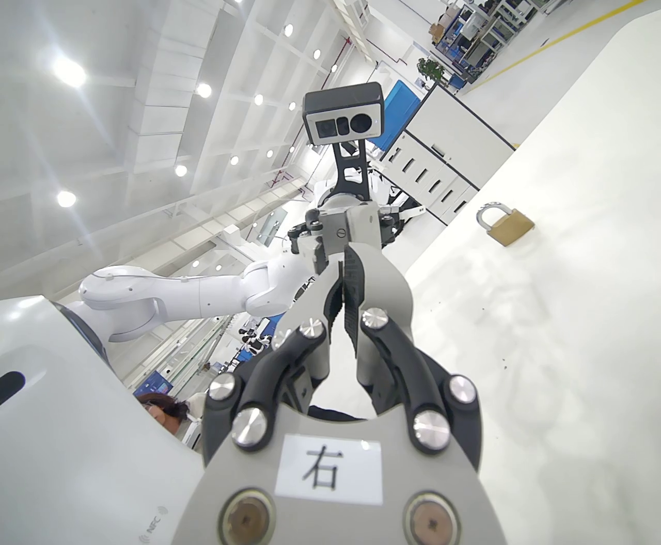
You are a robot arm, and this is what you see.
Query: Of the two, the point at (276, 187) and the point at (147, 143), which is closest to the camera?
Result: the point at (147, 143)
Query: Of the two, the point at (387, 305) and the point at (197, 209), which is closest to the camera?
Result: the point at (387, 305)
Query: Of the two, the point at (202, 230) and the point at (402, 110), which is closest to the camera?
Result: the point at (402, 110)
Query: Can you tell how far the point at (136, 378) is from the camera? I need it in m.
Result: roughly 4.45 metres
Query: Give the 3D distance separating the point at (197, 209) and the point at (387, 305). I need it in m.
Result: roughly 5.93 metres
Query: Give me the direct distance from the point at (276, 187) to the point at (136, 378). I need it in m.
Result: roughly 5.18 metres
